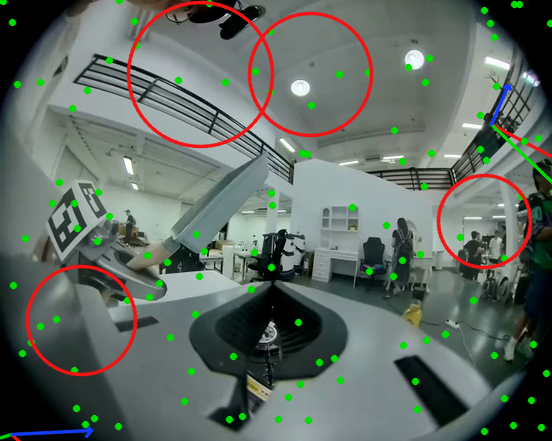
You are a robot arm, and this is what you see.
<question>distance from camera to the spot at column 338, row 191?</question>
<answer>about 3.35 meters</answer>
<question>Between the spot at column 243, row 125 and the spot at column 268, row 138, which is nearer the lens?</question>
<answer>the spot at column 243, row 125</answer>
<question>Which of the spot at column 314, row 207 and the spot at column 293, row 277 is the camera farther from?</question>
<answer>the spot at column 314, row 207</answer>
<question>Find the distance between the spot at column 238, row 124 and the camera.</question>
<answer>about 2.93 meters</answer>
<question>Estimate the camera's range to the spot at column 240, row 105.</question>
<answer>about 3.12 meters</answer>
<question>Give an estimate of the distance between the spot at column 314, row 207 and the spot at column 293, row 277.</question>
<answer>about 2.00 meters</answer>
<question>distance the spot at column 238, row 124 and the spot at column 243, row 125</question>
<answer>about 0.21 meters</answer>
